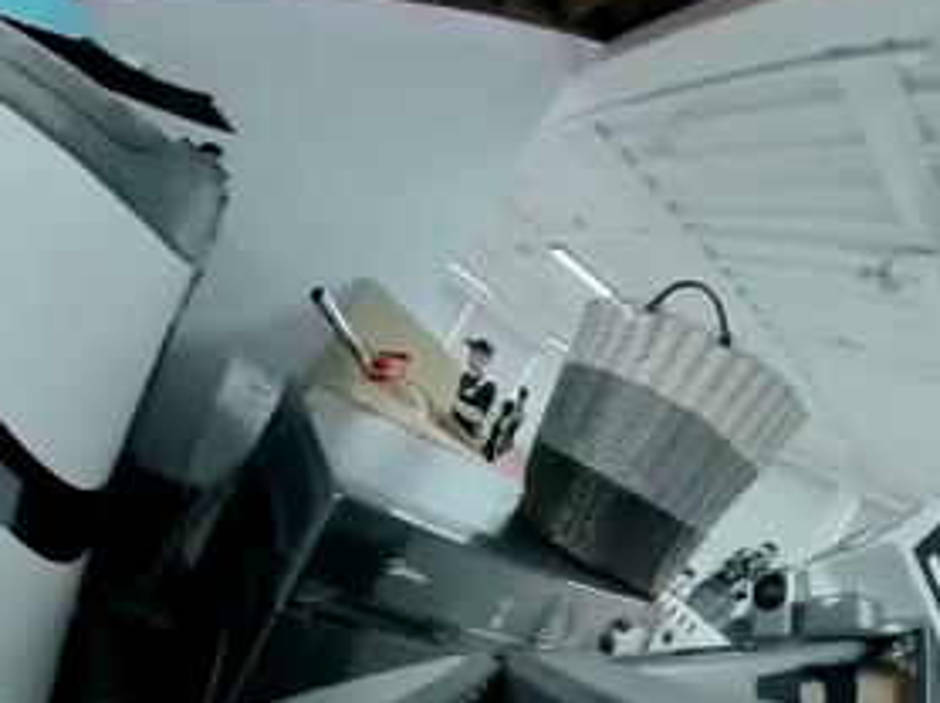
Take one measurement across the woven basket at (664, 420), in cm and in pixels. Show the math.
Physical size ≈ 35.4 cm
Edges: (568, 363), (731, 499)
Apparent size = √((731 − 568)² + (499 − 363)²) = 212 px
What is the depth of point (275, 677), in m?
0.477
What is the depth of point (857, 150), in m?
1.679
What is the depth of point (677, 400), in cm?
74.7
